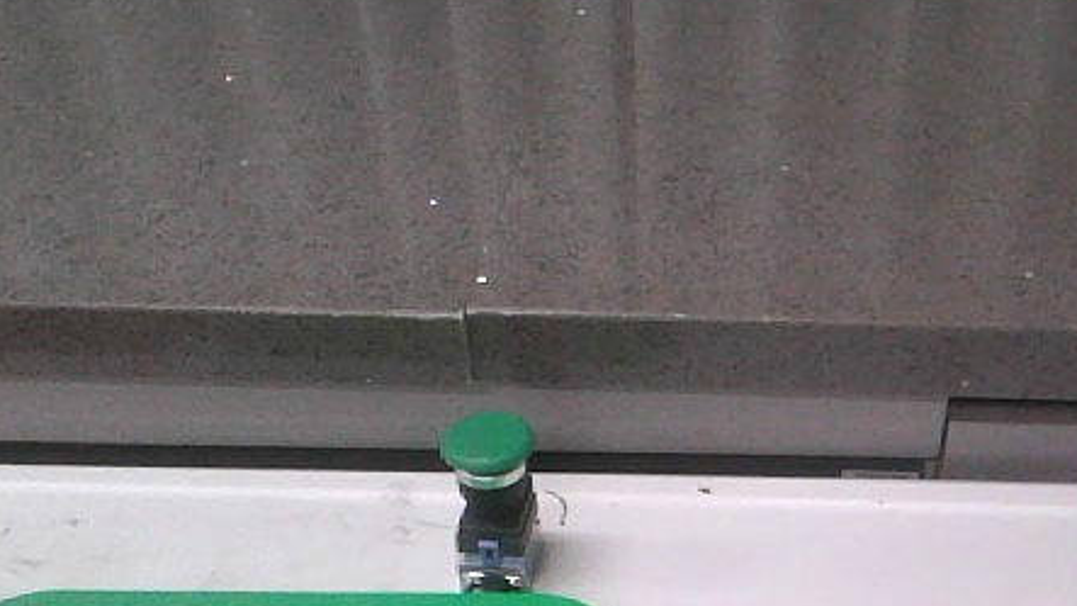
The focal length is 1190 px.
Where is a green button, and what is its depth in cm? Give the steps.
Pixel: (492, 441)
Endpoints: (441, 444), (533, 444)
Size in pixels = 533 - 441 = 92 px
Actual size ≈ 3.7 cm
Depth = focal length * actual size / size in pixels = 1190 * 3.7 / 92 = 47.9 cm
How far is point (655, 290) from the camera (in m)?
0.56
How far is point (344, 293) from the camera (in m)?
0.55
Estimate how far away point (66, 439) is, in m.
0.59
